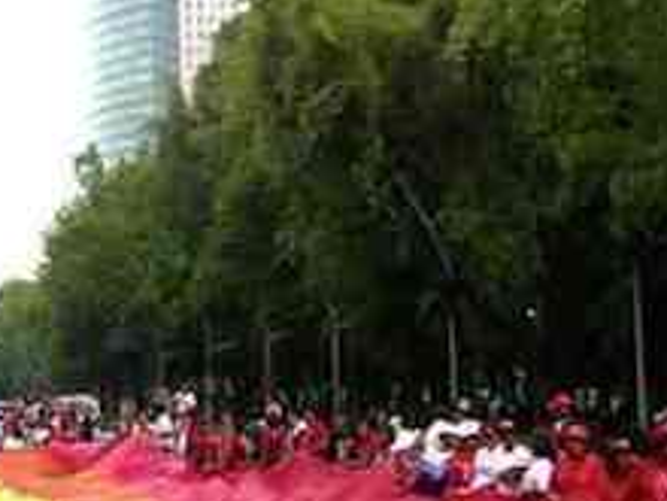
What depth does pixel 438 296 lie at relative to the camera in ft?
211

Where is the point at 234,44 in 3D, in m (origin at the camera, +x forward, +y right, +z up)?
(68.09, -2.49, 5.21)

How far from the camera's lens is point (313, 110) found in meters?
58.3

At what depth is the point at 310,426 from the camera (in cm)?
4479

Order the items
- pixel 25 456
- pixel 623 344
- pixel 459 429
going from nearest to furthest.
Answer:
1. pixel 459 429
2. pixel 25 456
3. pixel 623 344

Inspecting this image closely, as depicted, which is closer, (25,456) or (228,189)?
(25,456)

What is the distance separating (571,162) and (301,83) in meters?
11.5

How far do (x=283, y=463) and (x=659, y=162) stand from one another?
38.8 feet

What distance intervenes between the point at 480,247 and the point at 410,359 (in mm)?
16283

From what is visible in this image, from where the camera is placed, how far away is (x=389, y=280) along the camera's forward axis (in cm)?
6552

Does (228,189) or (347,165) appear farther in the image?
(228,189)

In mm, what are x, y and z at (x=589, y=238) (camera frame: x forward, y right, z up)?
(58699, 5556, 263)

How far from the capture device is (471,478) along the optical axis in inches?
1082

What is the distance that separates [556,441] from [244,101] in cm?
3975

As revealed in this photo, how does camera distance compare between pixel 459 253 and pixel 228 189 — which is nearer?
pixel 459 253

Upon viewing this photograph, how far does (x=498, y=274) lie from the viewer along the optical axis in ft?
189

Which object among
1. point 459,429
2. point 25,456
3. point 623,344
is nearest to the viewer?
point 459,429

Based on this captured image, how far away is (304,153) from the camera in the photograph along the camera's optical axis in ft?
198

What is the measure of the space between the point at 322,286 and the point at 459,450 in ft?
128

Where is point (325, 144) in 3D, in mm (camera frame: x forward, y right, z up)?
(59662, -170, 2349)

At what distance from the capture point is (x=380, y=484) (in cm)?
2906

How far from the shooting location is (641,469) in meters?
20.4

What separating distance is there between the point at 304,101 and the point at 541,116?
10240mm
